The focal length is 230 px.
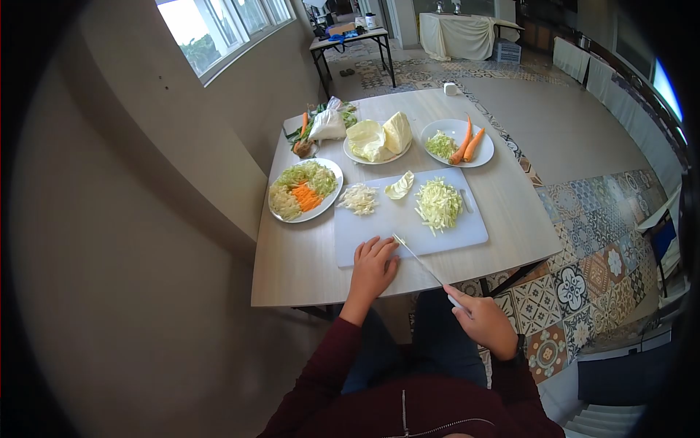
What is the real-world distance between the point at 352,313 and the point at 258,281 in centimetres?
26.6

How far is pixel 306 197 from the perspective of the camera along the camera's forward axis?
0.594m

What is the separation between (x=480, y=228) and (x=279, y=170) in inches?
24.90

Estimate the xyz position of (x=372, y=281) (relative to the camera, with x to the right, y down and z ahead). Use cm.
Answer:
(3.5, 10.5, 41.0)

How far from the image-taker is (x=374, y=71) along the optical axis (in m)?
2.642

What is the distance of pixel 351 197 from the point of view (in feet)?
1.831

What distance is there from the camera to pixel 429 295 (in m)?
0.725

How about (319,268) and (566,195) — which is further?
(566,195)

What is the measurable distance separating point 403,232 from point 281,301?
0.324 meters

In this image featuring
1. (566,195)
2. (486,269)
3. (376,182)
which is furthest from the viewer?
(566,195)

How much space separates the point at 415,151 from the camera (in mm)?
627

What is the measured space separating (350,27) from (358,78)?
3.092ft

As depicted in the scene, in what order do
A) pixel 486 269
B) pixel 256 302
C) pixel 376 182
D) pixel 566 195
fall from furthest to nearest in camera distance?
pixel 566 195 → pixel 376 182 → pixel 256 302 → pixel 486 269

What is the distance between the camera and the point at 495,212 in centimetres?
46.5

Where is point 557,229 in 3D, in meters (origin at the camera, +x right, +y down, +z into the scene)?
(1.339, 0.033, 1.018)

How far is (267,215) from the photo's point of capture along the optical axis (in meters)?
0.618

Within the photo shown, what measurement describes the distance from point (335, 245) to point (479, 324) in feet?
1.162

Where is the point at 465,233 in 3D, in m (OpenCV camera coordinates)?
(0.250, 0.018, 0.457)

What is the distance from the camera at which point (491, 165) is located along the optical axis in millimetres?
539

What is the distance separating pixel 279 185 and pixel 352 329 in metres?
0.424

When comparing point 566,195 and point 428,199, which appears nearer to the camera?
point 428,199

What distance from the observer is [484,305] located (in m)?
0.287

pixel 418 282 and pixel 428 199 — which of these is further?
pixel 428 199
